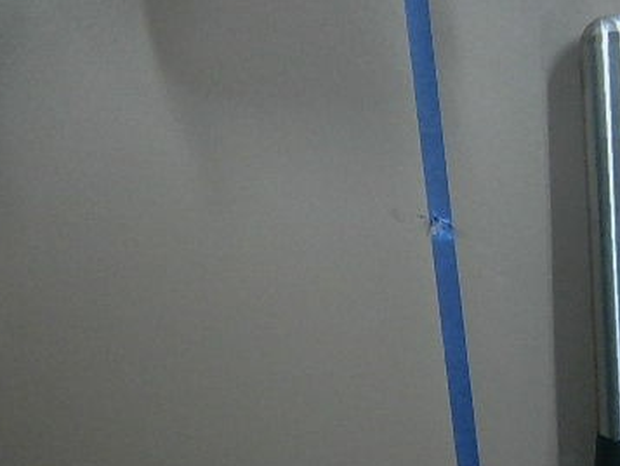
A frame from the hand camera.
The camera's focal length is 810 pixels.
The estimated distance from the spot at pixel (21, 353) to the black-tipped steel rod at pixel (619, 259) is 25.7 cm.
By my estimate, the black-tipped steel rod at pixel (619, 259) is 32.5 cm from the camera.
The camera is separated from the spot at pixel (443, 367) by 35.1 cm.
Looking through the camera, the spot at pixel (419, 204) is about 34.3 cm away.
The estimated depth of the spot at pixel (21, 353) from the camera is 36.0 cm.
